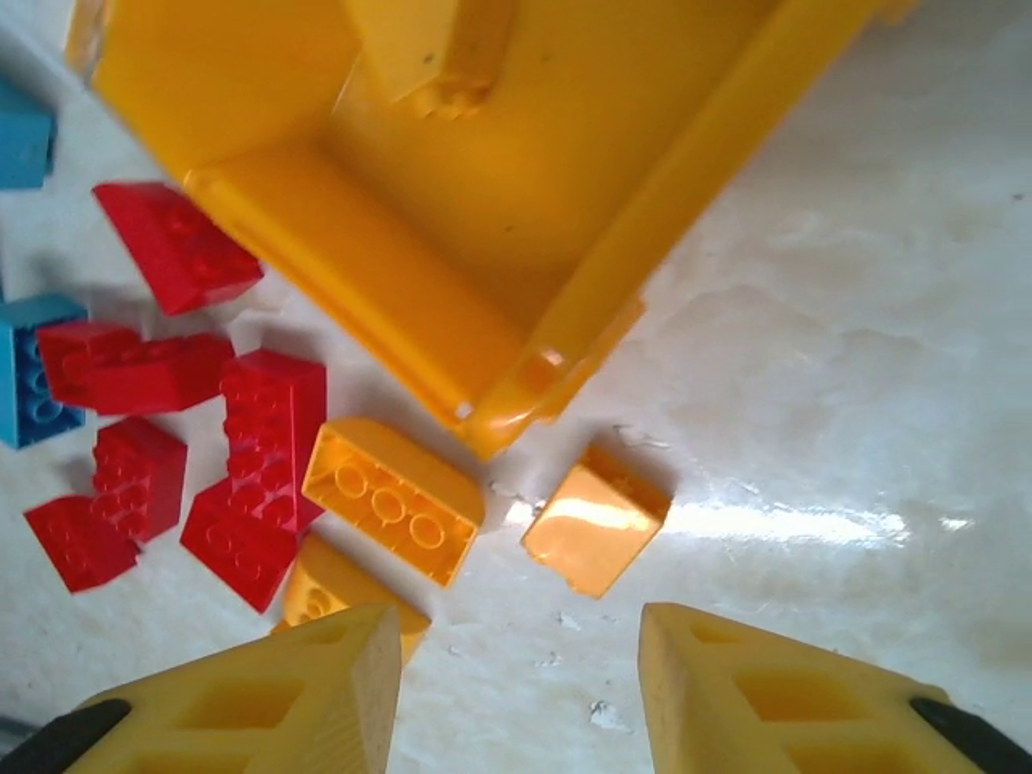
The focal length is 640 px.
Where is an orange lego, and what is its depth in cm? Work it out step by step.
Pixel: (384, 484)
Opposite edges: (317, 441), (470, 542)
Size in pixels = √((470 - 317)² + (542 - 441)²) = 183 px
True size ≈ 6.3 cm
Distance = focal length × true size / size in pixels = 640 × 6.3 / 183 = 22.0 cm
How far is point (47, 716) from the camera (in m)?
0.421
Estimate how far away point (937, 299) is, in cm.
15.3
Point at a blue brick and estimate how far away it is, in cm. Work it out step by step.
Pixel: (26, 121)
Opposite edges: (28, 97), (28, 187)
Size in pixels = 187 - 97 = 90 px
True size ≈ 3.3 cm
Distance = focal length × true size / size in pixels = 640 × 3.3 / 90 = 23.5 cm
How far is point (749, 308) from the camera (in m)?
0.170
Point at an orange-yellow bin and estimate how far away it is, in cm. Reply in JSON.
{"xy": [486, 234], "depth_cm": 18.9}
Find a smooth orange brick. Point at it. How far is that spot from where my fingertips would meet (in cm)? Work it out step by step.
Where the fingertips would meet: pixel (520, 633), depth ≈ 9.3 cm
Smooth orange brick: pixel (328, 584), depth ≈ 24.9 cm
Ahead = object depth - fingertip depth = 24.9 - 9.3 = 15.6 cm
Right of the fingertips ≈ -7.5 cm
Down from the fingertips ≈ 4.0 cm
Straight-line distance = √(ahead² + right² + down²) = √(15.6² + (-7.5)² + 4.0²) = 17.8 cm
